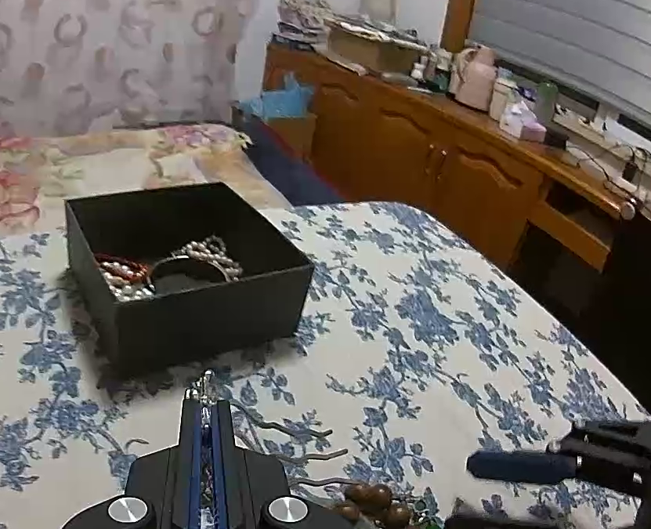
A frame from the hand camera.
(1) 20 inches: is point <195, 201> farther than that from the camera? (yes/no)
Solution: No
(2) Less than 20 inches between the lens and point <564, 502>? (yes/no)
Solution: Yes
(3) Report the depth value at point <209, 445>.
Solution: 4.0 inches
